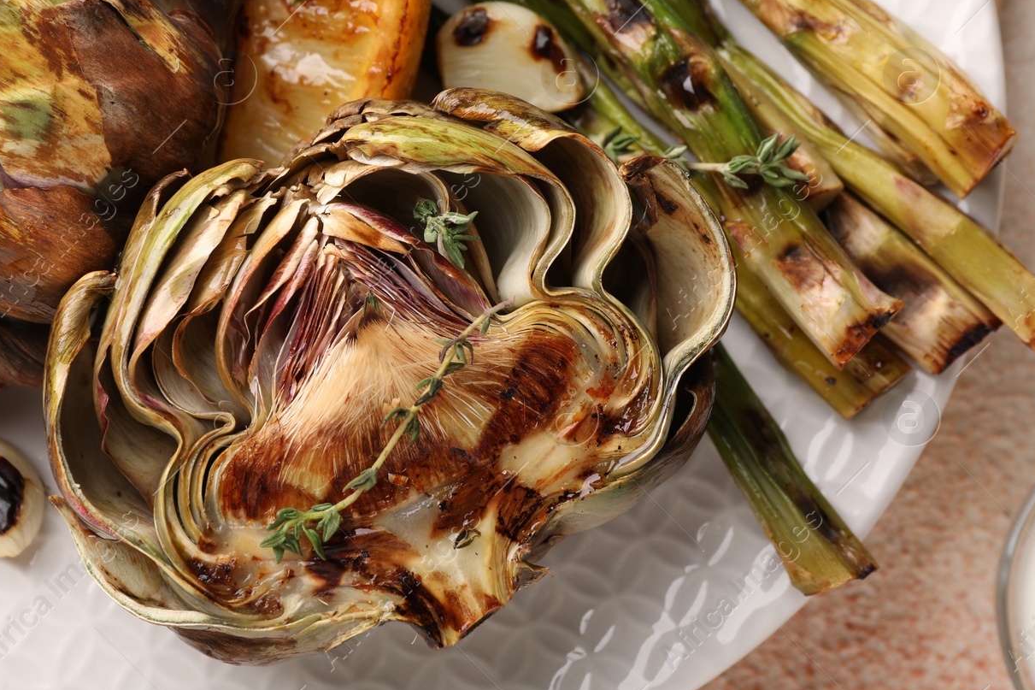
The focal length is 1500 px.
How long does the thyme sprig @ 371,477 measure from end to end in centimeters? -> 4.9 cm
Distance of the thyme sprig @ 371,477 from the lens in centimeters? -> 21.0 cm
